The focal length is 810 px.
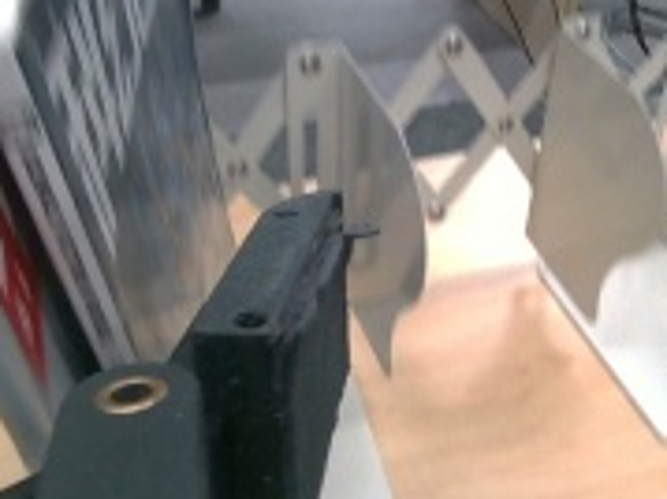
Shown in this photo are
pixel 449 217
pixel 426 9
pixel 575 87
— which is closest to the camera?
pixel 575 87

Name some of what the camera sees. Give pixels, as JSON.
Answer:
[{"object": "books", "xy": [72, 117]}]

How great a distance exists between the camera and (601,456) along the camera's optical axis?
36.8 cm

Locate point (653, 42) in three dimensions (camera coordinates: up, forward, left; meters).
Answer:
(0.515, 1.910, -0.800)

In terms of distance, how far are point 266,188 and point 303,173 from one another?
0.02 metres

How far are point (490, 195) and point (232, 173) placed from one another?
0.669 ft

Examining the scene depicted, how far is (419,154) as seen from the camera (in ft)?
5.21

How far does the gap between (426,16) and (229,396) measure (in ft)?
6.76

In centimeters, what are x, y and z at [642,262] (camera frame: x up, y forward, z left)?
(-0.8, 46.1, -18.4)

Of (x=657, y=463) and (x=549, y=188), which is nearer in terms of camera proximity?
(x=657, y=463)

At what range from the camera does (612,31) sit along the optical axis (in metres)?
1.95

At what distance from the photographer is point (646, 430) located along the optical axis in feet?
1.24

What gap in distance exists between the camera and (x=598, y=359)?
410 mm

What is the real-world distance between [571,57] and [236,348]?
33.0cm

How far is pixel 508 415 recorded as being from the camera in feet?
1.27

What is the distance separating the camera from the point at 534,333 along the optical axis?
0.42 m

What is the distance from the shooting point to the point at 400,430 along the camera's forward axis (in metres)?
0.38

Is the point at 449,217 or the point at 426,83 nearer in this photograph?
the point at 426,83
